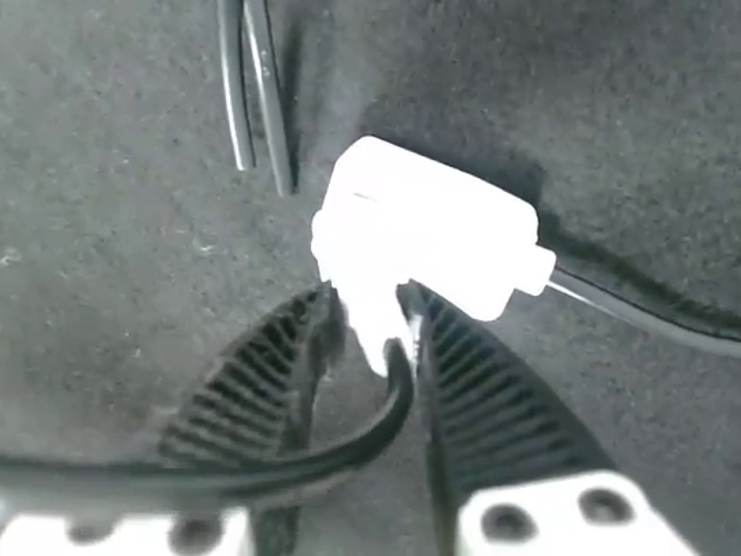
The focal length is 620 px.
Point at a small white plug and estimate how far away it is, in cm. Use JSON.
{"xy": [371, 334], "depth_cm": 13.1}
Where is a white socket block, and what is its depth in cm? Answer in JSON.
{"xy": [436, 229], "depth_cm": 14.4}
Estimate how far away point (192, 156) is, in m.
0.163
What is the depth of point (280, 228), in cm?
16.8
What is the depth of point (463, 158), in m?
0.150
